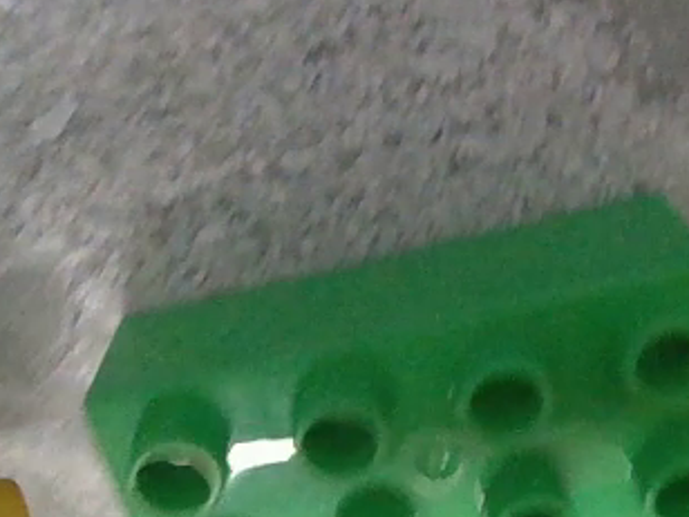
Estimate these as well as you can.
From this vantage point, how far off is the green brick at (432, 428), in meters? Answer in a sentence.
Relative to the camera, the green brick at (432, 428) sits at a depth of 0.088 m.
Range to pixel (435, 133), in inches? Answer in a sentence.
Seen from the camera, pixel (435, 133) lies at a depth of 3.8 in.
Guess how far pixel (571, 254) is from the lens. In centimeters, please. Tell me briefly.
Looking through the camera, pixel (571, 254) is about 9.0 cm away.
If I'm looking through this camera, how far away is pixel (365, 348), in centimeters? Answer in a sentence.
From the viewpoint of this photo, pixel (365, 348) is 8.4 cm away.
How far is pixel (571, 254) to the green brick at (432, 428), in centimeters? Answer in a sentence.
In the real scene, pixel (571, 254) and the green brick at (432, 428) are separated by 2.3 cm, point to point.
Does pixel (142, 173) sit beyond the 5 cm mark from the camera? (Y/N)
Y
